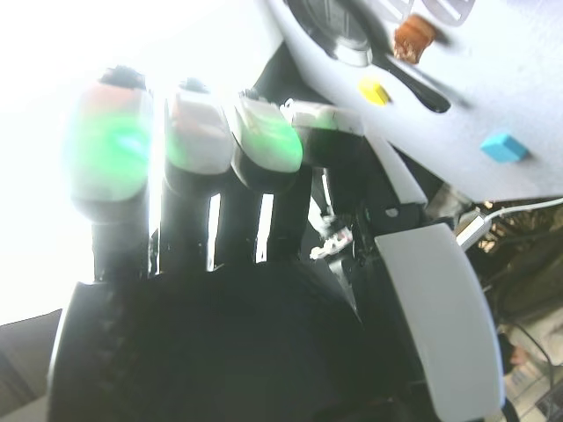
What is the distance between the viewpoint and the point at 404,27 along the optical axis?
286 millimetres
